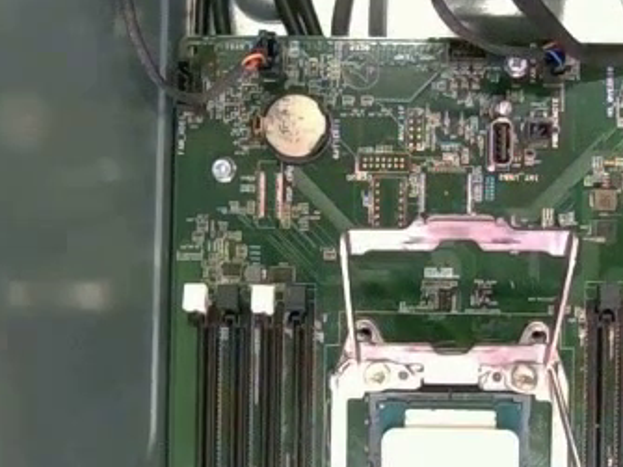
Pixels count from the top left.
further back: the point at <45, 272> or the point at <581, 146> = the point at <581, 146>
the point at <209, 138> depth from viewpoint = 9.7 inches
the point at <588, 101> or the point at <45, 447> farther away = the point at <588, 101>
sensor-to-point at <376, 106> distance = 9.4 inches
lens-to-point at <309, 194> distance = 9.5 inches
range the point at <581, 146> to the point at <209, 138> = 4.8 inches
est. distance the point at <309, 194> to the point at <588, 101> = 3.8 inches
